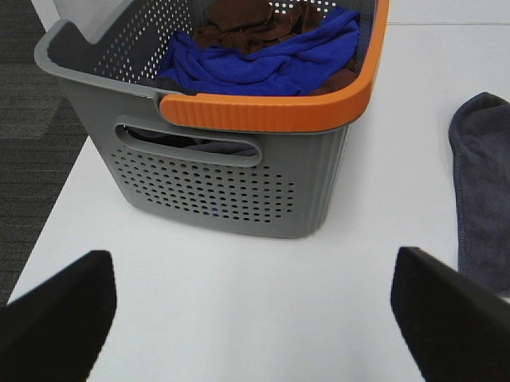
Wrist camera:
Centering the tool tip on the blue cloth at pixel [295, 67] calls for a sideways translation of 61 mm to the right.
The TCP must translate sideways to align with the perforated basket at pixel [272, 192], by 19 mm to the right.
In the camera picture, the vertical way to aim at the blue cloth is up.
